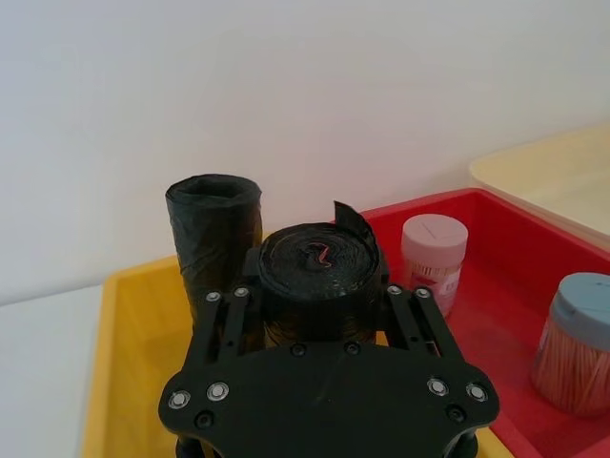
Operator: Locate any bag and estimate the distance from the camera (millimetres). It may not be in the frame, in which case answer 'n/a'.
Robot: (x=319, y=277), 146 millimeters
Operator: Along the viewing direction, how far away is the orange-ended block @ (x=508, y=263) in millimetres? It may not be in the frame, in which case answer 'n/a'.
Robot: n/a
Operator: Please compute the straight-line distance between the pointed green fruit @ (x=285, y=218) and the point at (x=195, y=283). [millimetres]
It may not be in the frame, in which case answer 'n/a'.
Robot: n/a
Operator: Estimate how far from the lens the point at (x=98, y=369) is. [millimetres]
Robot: 231 millimeters.
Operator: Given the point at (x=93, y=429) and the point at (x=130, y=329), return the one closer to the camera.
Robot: The point at (x=93, y=429).
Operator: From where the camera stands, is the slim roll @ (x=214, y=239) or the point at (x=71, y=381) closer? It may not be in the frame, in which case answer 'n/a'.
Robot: The slim roll @ (x=214, y=239).
